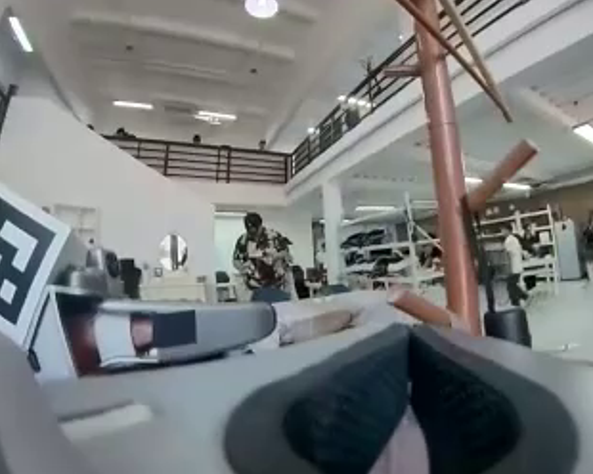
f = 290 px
<question>Estimate the camera's range to the spot at column 169, row 253. Use meters.</question>
<answer>Around 4.93m.</answer>
<question>Does the photo show a coat rack? (yes/no)</question>
<answer>Yes.</answer>
